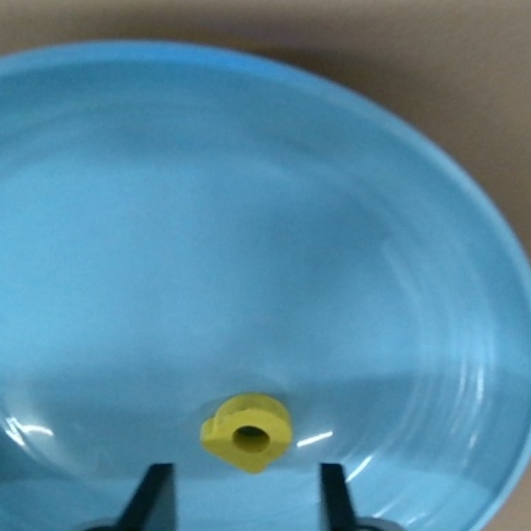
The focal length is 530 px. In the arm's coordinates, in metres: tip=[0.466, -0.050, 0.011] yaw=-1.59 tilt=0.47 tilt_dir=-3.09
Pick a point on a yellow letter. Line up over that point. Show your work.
Yellow letter: at (244, 432)
Spot straight below the gripper: (245, 461)
Error right in the image ≈ 0.000 m
Error up in the image ≈ 0.017 m
Image right, in the arm's axes = (cos(yaw), sin(yaw)) = (cos(-1.59), sin(-1.59)) = (-0.019, -1.000)
Image up, in the arm's axes = (-sin(yaw), cos(yaw)) = (1.000, -0.019)
Move = error right * image right + error up * image up = 0.000 * (-0.019, -1.000) + 0.017 * (1.000, -0.019) = (0.017, 0.000) m
Goal = tip + move = (0.466, -0.050) + (0.017, 0.000) = (0.483, -0.050) m
Distance to move = sqrt(0.017^2 + 0.000^2) = 0.017 m
Lined up to begin with (within 0.02 m)? 0.017 < 0.02, so yes
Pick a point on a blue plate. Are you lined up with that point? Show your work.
Blue plate: at (0, 203)
Spot straight below the gripper: (245, 461)
Error right in the image ≈ -0.056 m
Error up in the image ≈ 0.091 m
Image right, in the arm's axes = (cos(yaw), sin(yaw)) = (cos(-1.59), sin(-1.59)) = (-0.019, -1.000)
Image up, in the arm's axes = (-sin(yaw), cos(yaw)) = (1.000, -0.019)
Move = error right * image right + error up * image up = -0.056 * (-0.019, -1.000) + 0.091 * (1.000, -0.019) = (0.092, 0.054) m
Goal = tip + move = (0.466, -0.050) + (0.092, 0.054) = (0.558, 0.004) m
Distance to move = sqrt(0.092^2 + 0.054^2) = 0.107 m
Lined up (within 0.02 m)? 0.107 >= 0.02, so no
